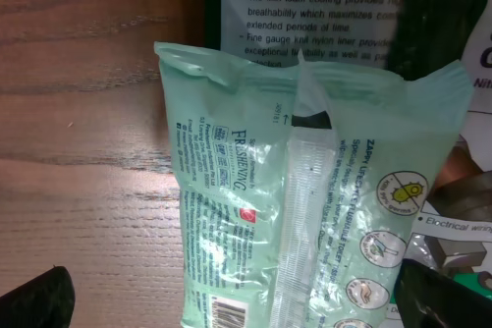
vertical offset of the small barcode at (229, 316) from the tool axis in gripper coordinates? down: 1.4 inches
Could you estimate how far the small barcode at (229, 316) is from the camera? 5.1 inches
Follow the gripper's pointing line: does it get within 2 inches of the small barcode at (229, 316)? yes
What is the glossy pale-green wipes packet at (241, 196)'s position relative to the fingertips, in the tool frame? right: 0.2 inches / up: 1.0 inches / forward: 0.6 inches
